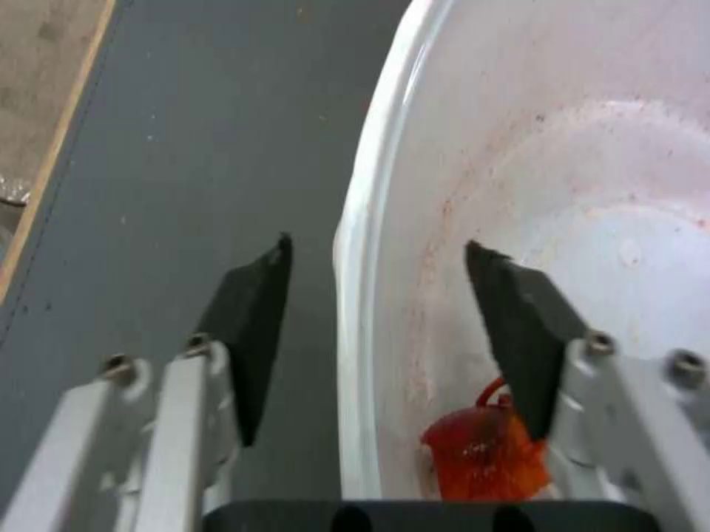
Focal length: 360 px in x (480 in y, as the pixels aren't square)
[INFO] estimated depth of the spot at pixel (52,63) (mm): 922
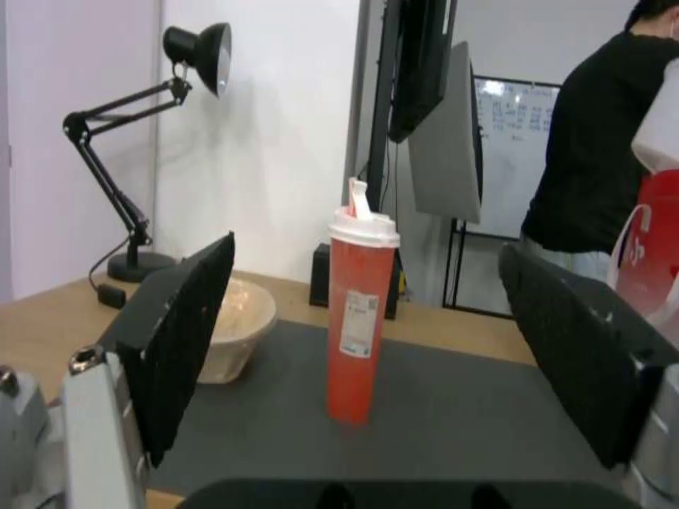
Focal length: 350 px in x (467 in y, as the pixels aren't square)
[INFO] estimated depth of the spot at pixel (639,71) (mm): 1120
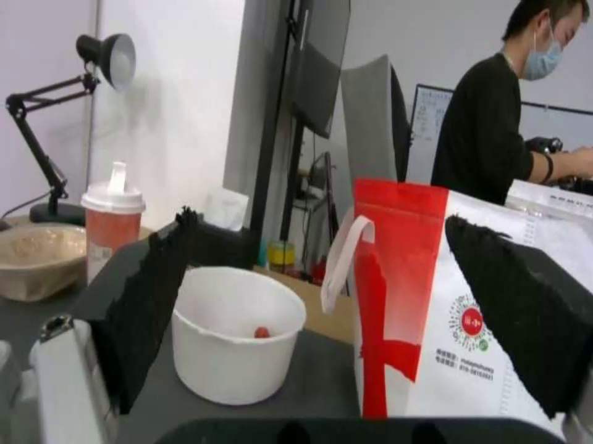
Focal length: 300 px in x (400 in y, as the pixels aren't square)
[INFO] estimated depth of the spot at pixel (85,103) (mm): 1048
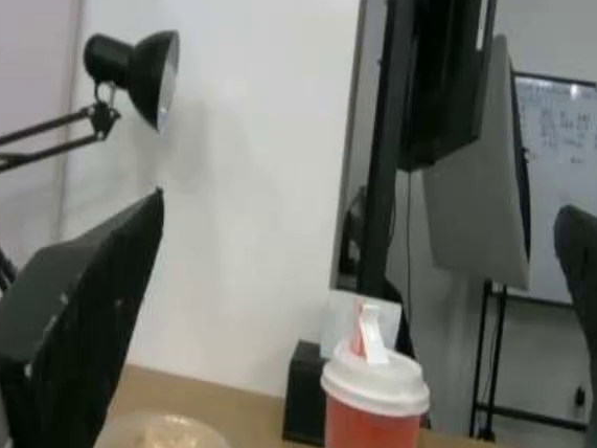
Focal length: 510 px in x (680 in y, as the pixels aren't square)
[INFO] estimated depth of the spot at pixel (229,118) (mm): 961
